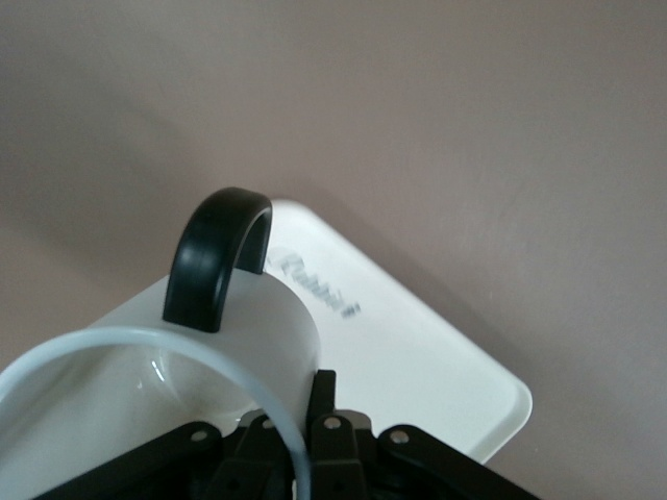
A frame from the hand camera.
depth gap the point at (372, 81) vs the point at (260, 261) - 13.8 cm
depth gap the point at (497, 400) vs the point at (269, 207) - 23.9 cm
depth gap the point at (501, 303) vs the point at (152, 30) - 6.9 cm
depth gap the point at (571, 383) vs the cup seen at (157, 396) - 19.0 cm
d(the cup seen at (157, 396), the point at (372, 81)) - 24.4 cm
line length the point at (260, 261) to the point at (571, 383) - 34.6 cm
